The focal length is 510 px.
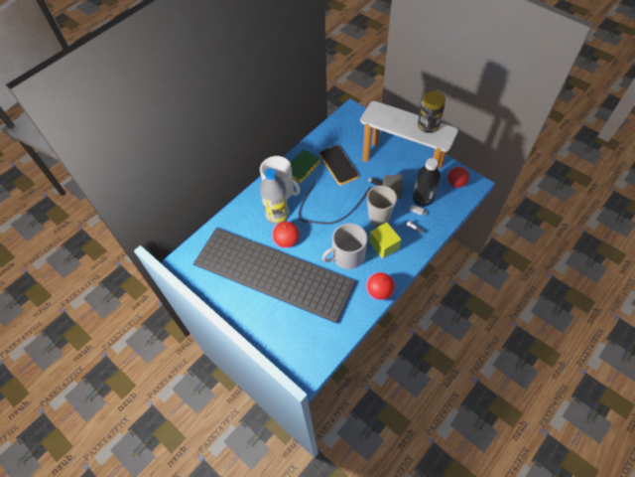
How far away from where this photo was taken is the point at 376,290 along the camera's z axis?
1298 millimetres

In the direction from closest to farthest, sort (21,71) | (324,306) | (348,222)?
(324,306)
(348,222)
(21,71)

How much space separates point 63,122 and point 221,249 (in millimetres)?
519

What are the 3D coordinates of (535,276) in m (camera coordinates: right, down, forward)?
(0.922, 0.162, 2.153)

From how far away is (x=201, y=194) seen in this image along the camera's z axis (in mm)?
1591

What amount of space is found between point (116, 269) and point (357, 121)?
4.172 feet

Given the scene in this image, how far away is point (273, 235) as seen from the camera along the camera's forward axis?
1.40 meters

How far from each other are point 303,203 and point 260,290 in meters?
0.31

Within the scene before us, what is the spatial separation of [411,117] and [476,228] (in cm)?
81.2

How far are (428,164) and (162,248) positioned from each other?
0.85 meters

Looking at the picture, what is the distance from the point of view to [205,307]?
1236mm

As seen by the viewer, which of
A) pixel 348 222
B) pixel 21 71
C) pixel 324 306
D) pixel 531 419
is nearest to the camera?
pixel 324 306

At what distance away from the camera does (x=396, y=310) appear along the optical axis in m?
2.09

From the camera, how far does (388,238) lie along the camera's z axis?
1381mm

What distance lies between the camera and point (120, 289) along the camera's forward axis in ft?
7.17

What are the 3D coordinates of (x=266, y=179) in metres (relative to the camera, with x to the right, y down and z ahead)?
(-0.135, -0.156, 1.344)

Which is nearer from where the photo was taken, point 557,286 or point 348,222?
point 348,222

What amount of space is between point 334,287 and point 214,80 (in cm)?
63.4

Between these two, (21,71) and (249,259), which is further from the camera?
(21,71)

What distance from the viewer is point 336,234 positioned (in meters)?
1.38

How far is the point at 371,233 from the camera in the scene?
1391mm

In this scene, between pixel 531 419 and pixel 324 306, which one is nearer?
pixel 324 306

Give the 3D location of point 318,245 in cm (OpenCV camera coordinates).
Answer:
(0.4, 2.1, 143.8)
